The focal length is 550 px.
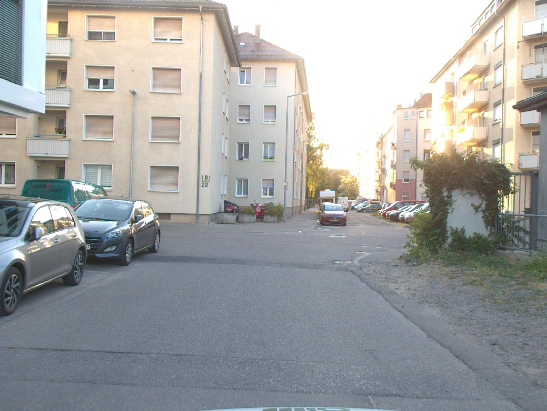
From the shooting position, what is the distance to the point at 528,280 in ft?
32.8

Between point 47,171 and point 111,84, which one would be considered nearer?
point 47,171

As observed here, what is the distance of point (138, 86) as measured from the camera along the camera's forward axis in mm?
32294

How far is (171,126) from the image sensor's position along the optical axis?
32.6 m

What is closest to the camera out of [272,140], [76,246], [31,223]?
[31,223]

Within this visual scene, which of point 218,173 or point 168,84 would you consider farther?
point 218,173

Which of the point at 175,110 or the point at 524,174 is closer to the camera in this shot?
the point at 524,174

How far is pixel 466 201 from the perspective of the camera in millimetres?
14429

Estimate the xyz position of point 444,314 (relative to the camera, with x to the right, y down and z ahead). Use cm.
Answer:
(253, 154, 814)

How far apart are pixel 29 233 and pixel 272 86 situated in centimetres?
4254

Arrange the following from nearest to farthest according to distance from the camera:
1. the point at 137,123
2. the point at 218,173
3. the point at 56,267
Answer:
1. the point at 56,267
2. the point at 137,123
3. the point at 218,173

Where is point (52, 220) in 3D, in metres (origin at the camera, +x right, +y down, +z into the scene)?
(-3.54, 0.23, 8.89)

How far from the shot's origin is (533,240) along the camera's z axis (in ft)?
47.9

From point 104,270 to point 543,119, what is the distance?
1145cm

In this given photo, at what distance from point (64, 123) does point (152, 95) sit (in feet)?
20.1

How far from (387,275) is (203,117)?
21.8m

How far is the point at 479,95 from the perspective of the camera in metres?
44.8

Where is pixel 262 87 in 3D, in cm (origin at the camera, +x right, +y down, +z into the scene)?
(-99, -992, 4878)

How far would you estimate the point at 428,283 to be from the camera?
10.9 metres

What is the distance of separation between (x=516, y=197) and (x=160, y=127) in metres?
22.6

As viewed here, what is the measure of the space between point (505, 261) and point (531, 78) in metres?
28.9

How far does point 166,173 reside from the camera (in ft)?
107

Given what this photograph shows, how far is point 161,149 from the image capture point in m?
32.3
